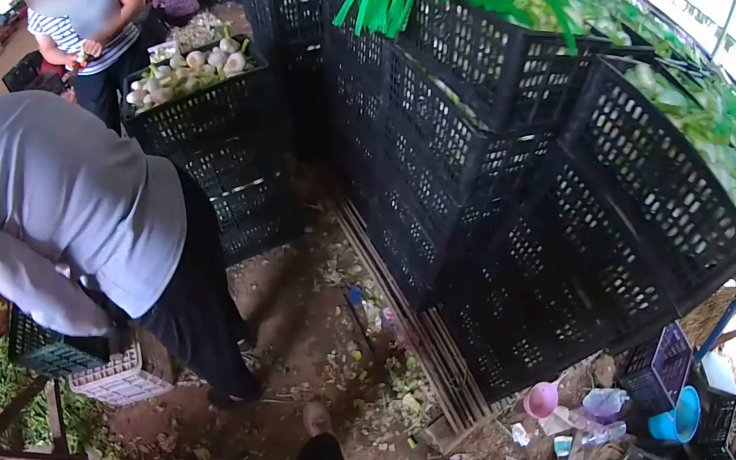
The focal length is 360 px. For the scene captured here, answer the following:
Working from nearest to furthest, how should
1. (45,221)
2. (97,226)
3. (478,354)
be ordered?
(45,221)
(97,226)
(478,354)

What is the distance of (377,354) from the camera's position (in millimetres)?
1449

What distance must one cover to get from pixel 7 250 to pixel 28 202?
7.9cm

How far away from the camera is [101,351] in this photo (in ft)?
2.806

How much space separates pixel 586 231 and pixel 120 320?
42.97 inches

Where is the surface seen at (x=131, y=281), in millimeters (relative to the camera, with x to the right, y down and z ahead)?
(-397, 75, 511)

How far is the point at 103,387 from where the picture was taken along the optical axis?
3.289 ft

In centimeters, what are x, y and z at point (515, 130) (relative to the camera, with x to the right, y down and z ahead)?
(31.3, -21.6, 69.7)

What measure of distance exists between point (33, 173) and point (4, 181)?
0.048 meters

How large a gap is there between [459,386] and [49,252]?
137.5 cm

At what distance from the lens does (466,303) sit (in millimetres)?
1323

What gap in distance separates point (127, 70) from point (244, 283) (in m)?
1.160

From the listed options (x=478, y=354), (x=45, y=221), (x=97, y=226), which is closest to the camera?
(x=45, y=221)

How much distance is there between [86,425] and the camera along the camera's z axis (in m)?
1.122

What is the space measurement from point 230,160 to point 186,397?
0.997m

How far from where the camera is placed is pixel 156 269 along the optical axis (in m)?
0.525

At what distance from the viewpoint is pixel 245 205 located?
1.390m

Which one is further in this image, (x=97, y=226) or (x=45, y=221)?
(x=97, y=226)

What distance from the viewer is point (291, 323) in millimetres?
1542

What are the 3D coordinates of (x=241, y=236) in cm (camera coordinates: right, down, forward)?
(-55.0, 2.0, 150.9)

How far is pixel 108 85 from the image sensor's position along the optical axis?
137.7 centimetres
